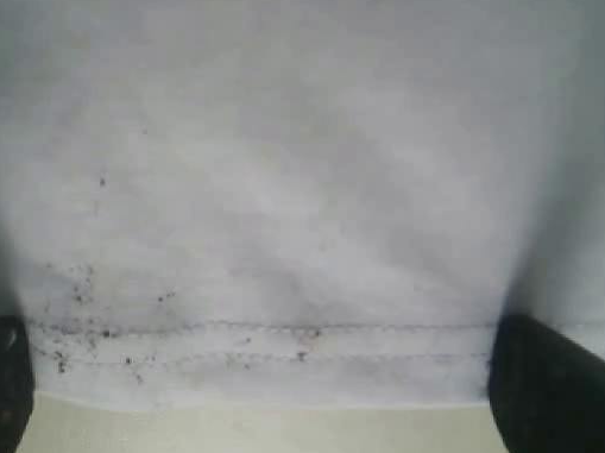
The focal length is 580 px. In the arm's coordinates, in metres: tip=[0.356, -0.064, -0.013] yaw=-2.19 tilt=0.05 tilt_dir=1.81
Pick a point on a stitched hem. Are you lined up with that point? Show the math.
Stitched hem: at (272, 346)
Spot straight below the gripper: (266, 360)
Offset right in the picture: about 0.001 m
Offset up in the picture: about 0.003 m
Picture right, in the arm's axes = (cos(yaw), sin(yaw)) = (cos(-2.19), sin(-2.19)) = (-0.580, -0.814)
Picture up, in the arm's axes = (-sin(yaw), cos(yaw)) = (0.814, -0.580)
Move = offset right * picture right + offset up * picture up = 0.001 * (-0.580, -0.814) + 0.003 * (0.814, -0.580) = (0.002, -0.003) m
Target = tip + move = (0.356, -0.064) + (0.002, -0.003) = (0.358, -0.067) m
Length of the move = sqrt(0.002^2 + (-0.003)^2) = 0.004 m
Lined up (within 0.02 m)? 0.004 < 0.02, so yes
